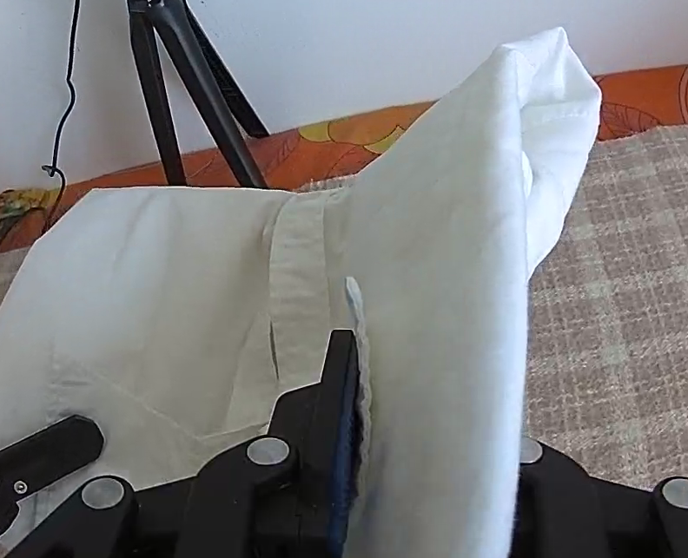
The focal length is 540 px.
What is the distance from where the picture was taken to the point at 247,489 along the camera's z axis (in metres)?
0.078

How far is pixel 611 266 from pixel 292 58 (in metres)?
0.263

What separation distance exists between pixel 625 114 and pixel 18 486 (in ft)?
1.293

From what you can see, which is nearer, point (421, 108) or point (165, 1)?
point (165, 1)

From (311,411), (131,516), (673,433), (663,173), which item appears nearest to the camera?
(131,516)

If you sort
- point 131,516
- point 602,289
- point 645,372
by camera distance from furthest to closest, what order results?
point 602,289 → point 645,372 → point 131,516

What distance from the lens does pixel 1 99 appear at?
1.327ft

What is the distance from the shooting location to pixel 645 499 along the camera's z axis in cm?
7.6

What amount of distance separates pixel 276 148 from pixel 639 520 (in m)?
0.376

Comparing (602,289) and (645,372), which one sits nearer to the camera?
(645,372)

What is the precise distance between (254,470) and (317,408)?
0.023 metres

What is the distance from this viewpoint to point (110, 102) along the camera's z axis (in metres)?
0.407

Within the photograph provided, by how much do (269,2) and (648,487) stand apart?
362mm

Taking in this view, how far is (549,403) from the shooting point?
0.725 feet

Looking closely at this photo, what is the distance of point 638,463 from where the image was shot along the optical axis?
190mm

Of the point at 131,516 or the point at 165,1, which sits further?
the point at 165,1

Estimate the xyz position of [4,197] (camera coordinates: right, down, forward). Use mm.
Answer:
(-368, -75, 494)

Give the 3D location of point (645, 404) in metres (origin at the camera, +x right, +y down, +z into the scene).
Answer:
(0.129, 0.059, 0.204)

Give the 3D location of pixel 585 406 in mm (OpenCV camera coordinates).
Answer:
(103, 58, 214)

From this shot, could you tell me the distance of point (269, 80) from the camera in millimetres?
384

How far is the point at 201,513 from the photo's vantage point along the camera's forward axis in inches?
2.85

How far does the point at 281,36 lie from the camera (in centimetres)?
35.5

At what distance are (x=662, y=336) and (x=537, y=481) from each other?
180 millimetres
